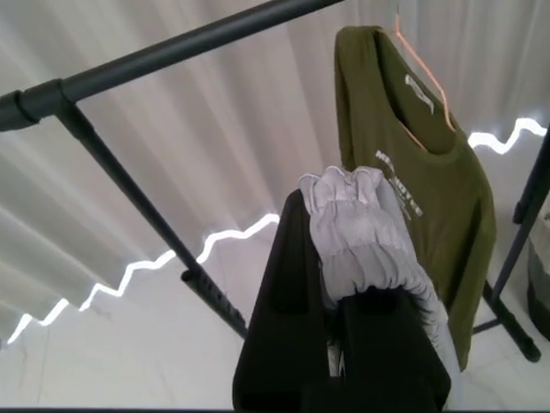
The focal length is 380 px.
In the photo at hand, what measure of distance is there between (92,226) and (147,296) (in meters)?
0.374

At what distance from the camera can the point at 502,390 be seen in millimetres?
1049

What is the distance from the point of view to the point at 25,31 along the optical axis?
35.10 inches

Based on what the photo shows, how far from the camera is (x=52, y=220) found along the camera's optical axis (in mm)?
1296

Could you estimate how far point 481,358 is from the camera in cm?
111.2

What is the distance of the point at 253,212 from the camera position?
1578 mm

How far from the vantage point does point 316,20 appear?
105.5 cm

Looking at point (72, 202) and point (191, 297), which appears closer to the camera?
point (72, 202)

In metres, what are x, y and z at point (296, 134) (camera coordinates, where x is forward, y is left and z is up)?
(1.338, -0.077, 0.255)

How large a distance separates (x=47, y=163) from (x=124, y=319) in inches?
27.36

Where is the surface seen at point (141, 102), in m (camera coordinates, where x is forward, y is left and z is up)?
(1.104, 0.390, 0.303)

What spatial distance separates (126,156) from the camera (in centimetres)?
121.4

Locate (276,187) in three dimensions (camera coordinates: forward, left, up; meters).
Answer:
(1.491, -0.008, 0.074)

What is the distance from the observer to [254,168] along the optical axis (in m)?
1.398

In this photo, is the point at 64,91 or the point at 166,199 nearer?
the point at 64,91

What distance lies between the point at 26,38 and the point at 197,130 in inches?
19.37

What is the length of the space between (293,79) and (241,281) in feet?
2.593

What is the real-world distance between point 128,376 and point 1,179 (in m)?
0.789

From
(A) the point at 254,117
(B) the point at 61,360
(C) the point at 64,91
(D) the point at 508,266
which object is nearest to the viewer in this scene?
(C) the point at 64,91

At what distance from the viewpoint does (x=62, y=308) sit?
161.6 centimetres

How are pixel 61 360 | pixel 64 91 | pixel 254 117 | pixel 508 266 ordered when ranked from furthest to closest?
pixel 61 360 → pixel 254 117 → pixel 508 266 → pixel 64 91

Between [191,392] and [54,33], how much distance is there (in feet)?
3.729

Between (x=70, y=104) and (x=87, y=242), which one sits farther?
(x=87, y=242)
